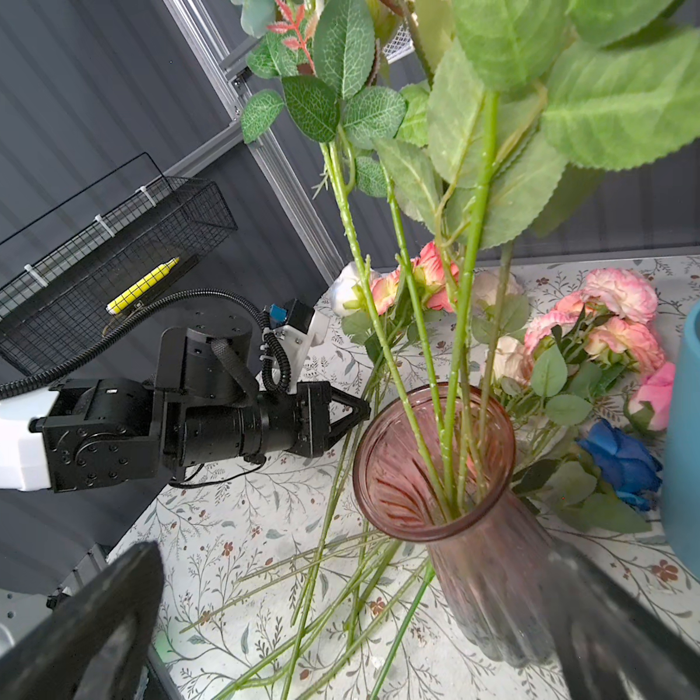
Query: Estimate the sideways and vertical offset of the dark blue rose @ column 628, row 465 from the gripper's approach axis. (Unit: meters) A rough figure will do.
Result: In the tool frame, pointing the fingers straight at the dark blue rose @ column 628, row 465 calls for a shift of 0.22 m right and 0.14 m down.
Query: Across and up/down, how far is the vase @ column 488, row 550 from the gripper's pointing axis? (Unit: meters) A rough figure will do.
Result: The sideways and vertical offset from the gripper's axis to the vase @ column 488, row 550 is 0.08 m right and 0.13 m down.
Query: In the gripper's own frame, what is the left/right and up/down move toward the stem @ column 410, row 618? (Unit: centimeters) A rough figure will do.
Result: Aligning the claw with the stem @ column 410, row 618 in the gripper frame takes 5 cm right and 30 cm down.
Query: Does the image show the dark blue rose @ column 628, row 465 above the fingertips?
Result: Yes.
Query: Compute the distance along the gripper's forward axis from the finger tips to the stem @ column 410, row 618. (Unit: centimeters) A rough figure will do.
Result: Approximately 17 cm.
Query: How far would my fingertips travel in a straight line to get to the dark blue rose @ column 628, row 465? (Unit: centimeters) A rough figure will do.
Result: Distance is 32 cm.
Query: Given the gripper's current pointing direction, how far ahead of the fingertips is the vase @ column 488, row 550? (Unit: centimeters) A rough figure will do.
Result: About 10 cm, forward only.
